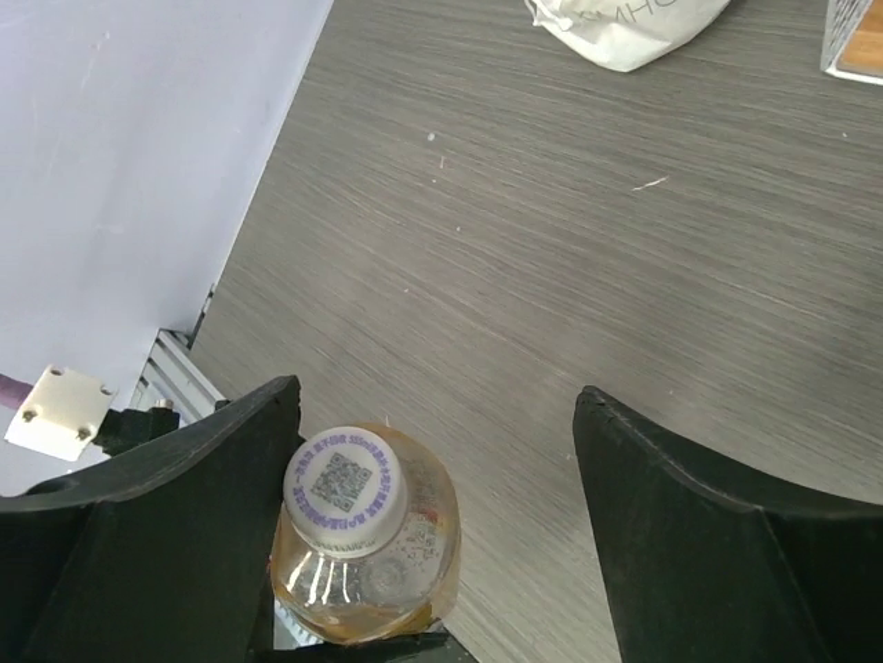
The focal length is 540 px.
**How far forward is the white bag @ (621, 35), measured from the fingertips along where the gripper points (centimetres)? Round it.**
30 cm

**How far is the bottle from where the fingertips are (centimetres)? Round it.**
4 cm

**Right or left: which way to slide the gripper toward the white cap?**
Left

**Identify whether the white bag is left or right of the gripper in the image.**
Right

